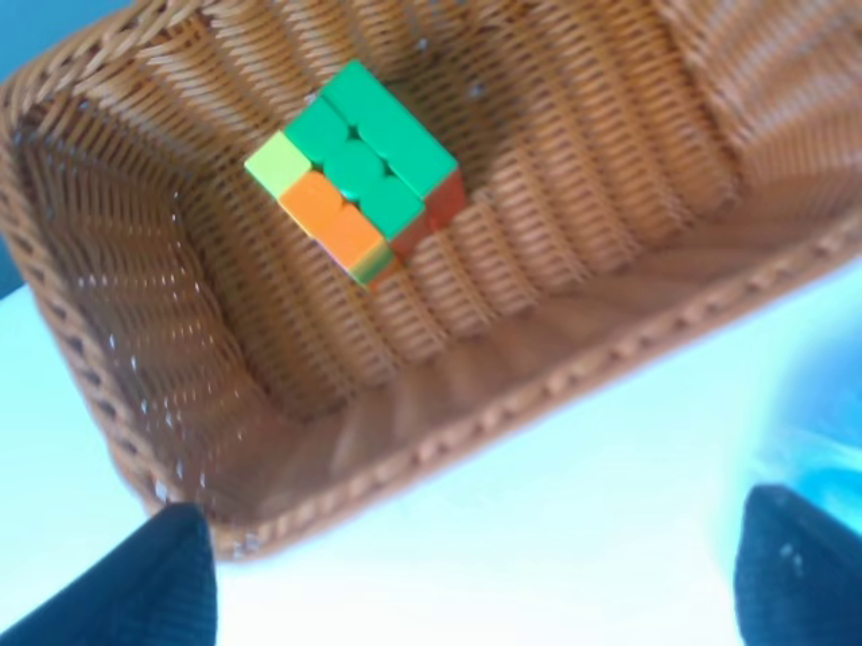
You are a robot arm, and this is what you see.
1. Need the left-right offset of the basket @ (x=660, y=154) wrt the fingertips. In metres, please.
0.093 to the right
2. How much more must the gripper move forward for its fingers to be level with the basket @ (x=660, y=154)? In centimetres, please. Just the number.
25.0
